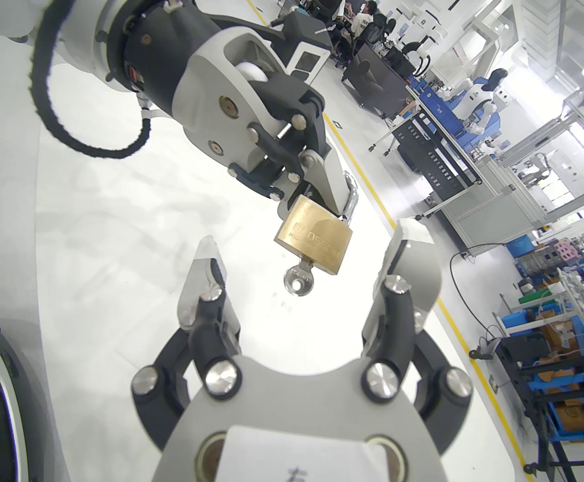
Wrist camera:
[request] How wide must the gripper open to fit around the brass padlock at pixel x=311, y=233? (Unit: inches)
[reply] 1.7 inches
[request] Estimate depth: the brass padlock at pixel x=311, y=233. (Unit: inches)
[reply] 5.2 inches
